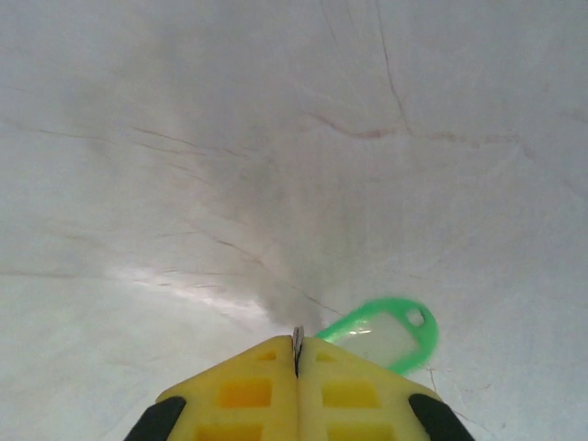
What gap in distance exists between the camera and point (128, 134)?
0.114m

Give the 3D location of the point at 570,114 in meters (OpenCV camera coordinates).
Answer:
(0.089, -0.034, 0.114)

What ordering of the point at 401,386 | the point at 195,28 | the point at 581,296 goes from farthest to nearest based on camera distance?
the point at 581,296, the point at 195,28, the point at 401,386

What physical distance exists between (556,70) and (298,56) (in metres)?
0.080

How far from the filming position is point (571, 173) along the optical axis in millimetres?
118

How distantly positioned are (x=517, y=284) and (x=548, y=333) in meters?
0.024

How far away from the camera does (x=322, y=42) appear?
108 millimetres

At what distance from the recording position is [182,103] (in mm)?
112

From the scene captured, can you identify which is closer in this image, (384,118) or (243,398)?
(243,398)

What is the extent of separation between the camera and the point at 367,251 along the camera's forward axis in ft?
0.405

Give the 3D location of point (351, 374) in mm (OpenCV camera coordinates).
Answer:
(12, 30, 71)

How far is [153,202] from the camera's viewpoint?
11.9 cm

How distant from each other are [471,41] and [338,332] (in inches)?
4.09

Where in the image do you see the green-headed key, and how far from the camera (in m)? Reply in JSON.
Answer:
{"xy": [384, 328], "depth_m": 0.130}

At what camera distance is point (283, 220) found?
0.121 meters

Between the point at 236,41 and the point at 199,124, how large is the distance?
2.7 cm

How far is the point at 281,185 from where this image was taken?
118 millimetres

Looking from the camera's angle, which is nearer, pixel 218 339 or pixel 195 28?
pixel 195 28
